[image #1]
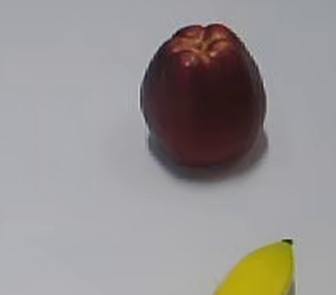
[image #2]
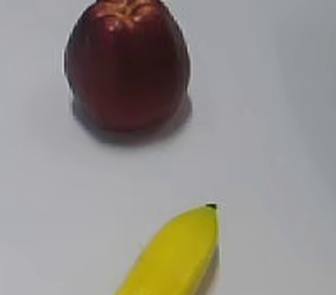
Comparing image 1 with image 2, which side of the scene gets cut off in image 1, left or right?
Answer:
right
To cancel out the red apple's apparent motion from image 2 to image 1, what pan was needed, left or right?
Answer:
right
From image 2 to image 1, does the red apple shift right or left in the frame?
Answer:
right
